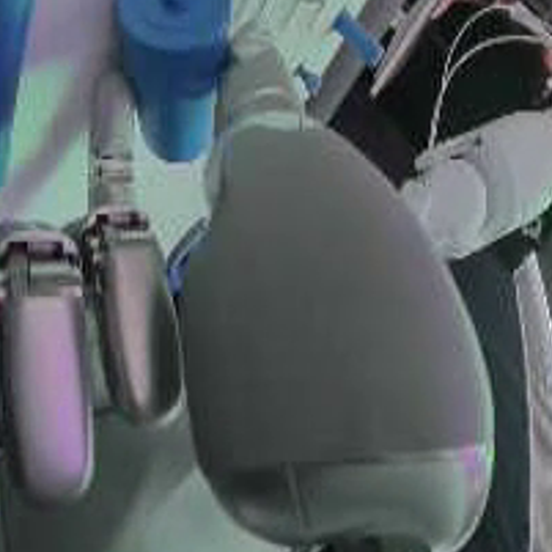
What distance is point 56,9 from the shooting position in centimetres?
7.5

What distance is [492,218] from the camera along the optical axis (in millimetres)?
413

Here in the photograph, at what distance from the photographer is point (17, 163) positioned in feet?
0.33

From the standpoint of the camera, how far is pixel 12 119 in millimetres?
69

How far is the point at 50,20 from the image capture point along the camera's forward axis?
0.08 metres

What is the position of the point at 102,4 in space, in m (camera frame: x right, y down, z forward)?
(-0.049, -0.064, 0.088)

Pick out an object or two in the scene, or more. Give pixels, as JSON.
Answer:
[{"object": "stepped blue cylinder", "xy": [179, 53]}]

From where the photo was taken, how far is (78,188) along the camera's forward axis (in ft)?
0.46

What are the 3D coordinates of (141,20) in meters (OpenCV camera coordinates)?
(-0.037, -0.059, 0.090)

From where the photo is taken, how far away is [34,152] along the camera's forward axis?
0.340 feet

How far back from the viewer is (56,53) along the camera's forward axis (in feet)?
0.28
